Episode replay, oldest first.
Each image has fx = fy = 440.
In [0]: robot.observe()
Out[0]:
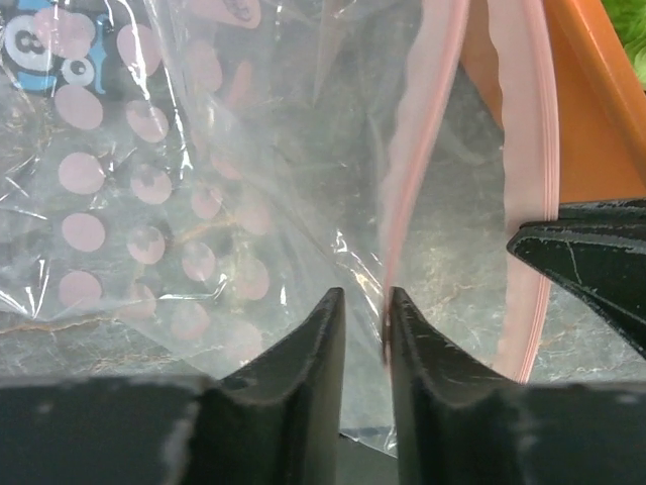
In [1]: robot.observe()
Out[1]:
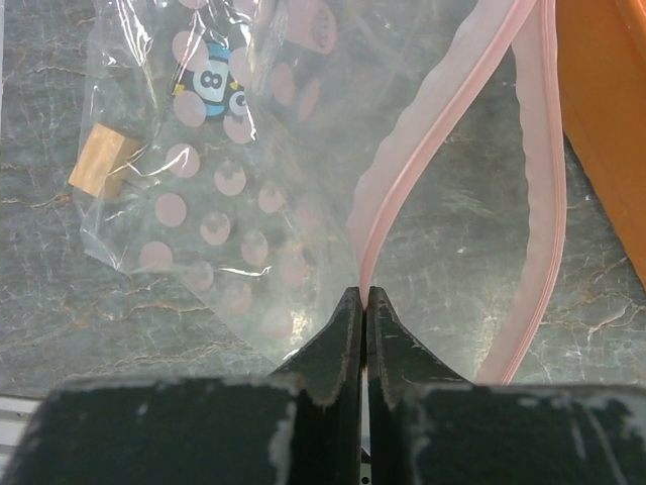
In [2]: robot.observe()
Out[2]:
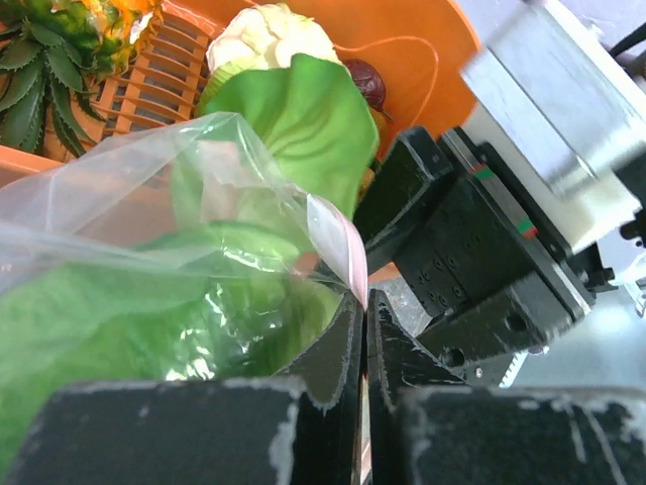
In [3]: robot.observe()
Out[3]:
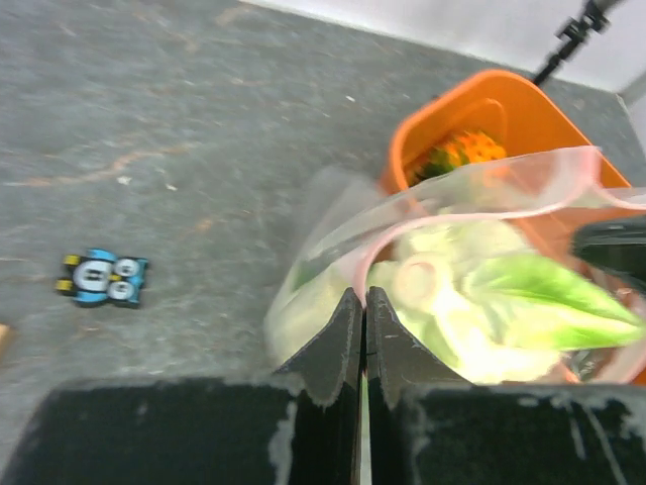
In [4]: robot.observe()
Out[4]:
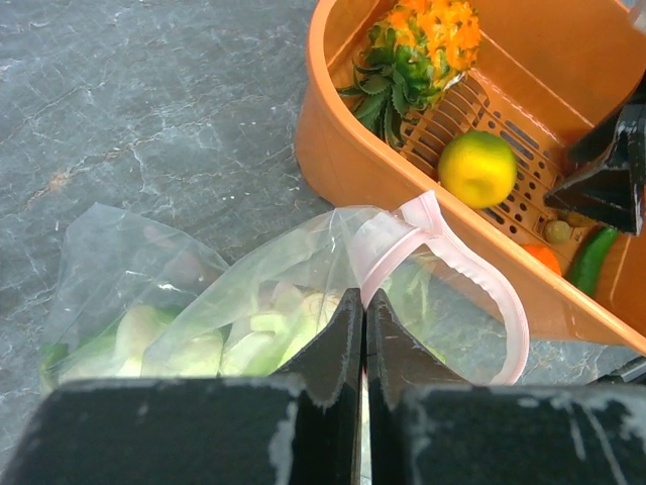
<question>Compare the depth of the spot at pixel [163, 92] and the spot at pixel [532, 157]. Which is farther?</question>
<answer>The spot at pixel [532, 157], by depth.</answer>
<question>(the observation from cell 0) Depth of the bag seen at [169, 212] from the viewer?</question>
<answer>11.9 in from the camera.</answer>
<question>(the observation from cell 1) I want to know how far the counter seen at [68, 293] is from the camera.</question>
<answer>Depth: 14.7 in.</answer>
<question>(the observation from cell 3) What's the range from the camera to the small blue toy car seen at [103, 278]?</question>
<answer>Roughly 16.9 in.</answer>
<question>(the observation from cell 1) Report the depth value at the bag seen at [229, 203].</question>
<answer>13.8 in from the camera.</answer>
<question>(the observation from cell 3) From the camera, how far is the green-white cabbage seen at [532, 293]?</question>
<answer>The camera is 8.1 in from the green-white cabbage seen at [532, 293].</answer>
